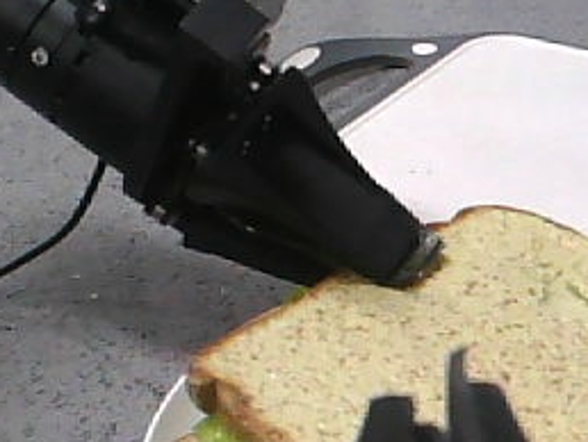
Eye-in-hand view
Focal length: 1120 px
Point [450, 10] is further than point [235, 28] by how much?
=> 15.6 inches.
How far is point [96, 352] from where the picture was taken?
=> 19.0 inches.
Determine whether point [381, 247] is located at a distance greater than 20 inches from the camera. Return a boolean.
=> False
Say the depth of point [356, 415].
=> 13.4 inches.
